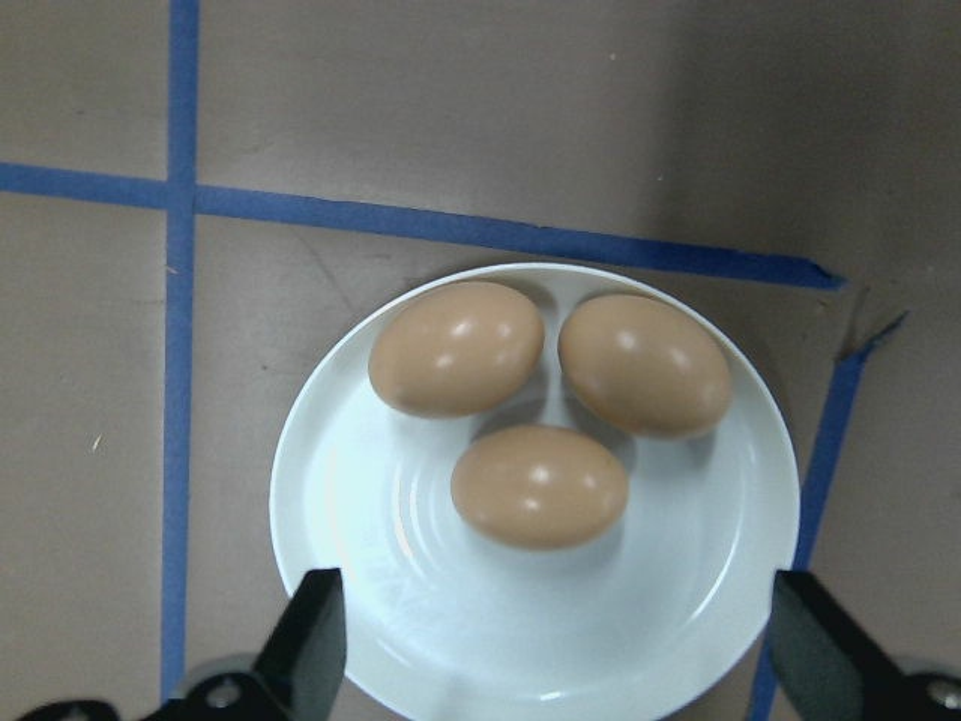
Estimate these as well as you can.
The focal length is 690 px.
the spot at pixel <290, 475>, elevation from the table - 1.5 centimeters
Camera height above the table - 23.9 centimeters
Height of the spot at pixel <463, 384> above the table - 3.7 centimeters
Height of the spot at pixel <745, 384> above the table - 1.6 centimeters
